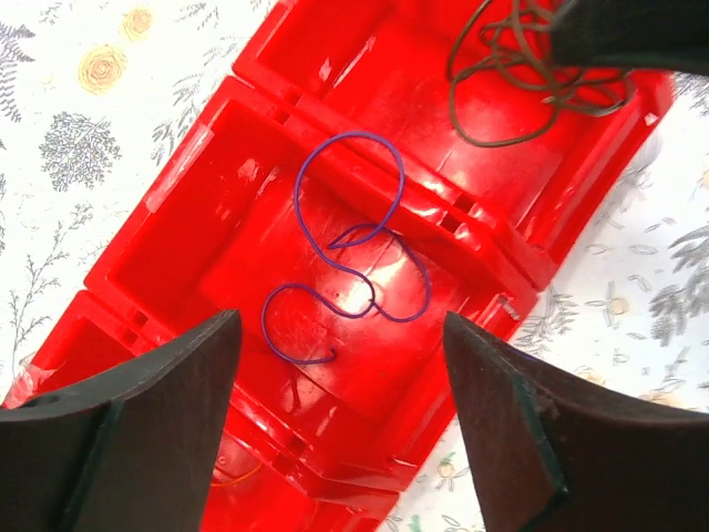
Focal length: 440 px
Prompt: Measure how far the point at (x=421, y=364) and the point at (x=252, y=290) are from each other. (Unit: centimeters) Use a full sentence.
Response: The point at (x=252, y=290) lies at a distance from the point at (x=421, y=364) of about 11.0 cm.

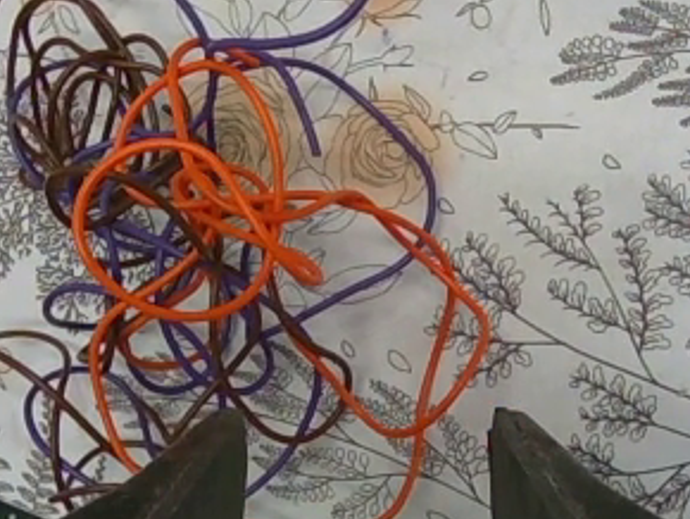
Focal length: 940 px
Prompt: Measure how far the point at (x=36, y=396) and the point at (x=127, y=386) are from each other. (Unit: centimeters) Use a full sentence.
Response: The point at (x=127, y=386) lies at a distance from the point at (x=36, y=396) of about 3.3 cm.

